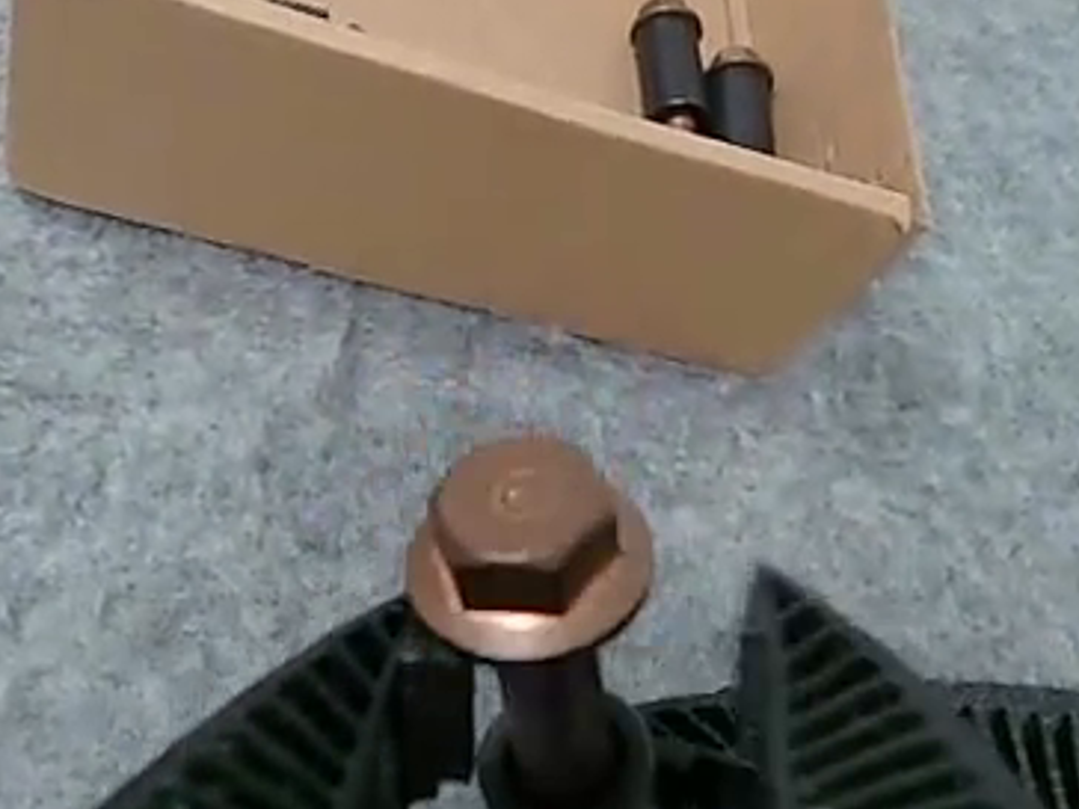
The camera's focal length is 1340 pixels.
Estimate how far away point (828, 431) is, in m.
0.33
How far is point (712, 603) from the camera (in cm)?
29.0
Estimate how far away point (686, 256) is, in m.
0.29
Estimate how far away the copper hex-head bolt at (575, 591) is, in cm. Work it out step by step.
Actual span ≈ 1.8 cm
Endpoints: (475, 656), (650, 545)
Span in the image = √((650 − 475)² + (656 − 545)²) = 207 px
Depth = focal length × actual span / span in the image = 1340 × 1.8 / 207 = 11.7 cm
